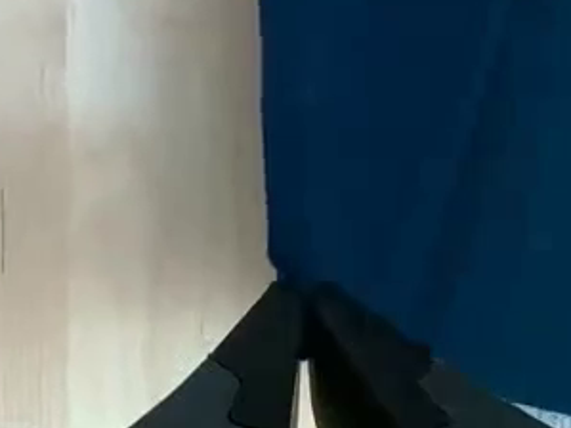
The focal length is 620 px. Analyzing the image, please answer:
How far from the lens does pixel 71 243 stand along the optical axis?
156mm

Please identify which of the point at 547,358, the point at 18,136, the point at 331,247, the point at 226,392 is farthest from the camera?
the point at 547,358

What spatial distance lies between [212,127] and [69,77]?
0.039 m

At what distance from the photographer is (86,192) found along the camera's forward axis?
156 mm

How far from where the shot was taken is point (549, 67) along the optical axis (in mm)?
204

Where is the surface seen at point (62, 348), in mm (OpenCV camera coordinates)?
(-58, 35, 157)

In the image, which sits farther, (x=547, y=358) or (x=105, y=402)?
(x=547, y=358)

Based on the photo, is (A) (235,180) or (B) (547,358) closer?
(A) (235,180)

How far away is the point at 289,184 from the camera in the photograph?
0.567ft

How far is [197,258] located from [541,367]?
127 millimetres

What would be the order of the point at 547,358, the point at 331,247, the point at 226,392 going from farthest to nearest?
the point at 547,358
the point at 331,247
the point at 226,392

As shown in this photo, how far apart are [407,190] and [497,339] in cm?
6.2

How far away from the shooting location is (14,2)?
146mm

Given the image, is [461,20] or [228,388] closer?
[228,388]

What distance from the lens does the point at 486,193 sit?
0.197m

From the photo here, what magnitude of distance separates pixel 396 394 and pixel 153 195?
0.110m

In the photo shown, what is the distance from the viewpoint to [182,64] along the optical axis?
0.164 meters

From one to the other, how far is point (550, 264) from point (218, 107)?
12.5 cm

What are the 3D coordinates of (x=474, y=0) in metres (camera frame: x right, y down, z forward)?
(0.057, -0.064, 0.188)

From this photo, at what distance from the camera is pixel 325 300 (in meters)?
0.096

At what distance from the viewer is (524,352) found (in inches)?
8.35

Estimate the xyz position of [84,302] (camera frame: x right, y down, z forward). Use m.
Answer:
(-0.052, 0.023, 0.158)

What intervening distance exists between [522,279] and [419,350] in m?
0.143
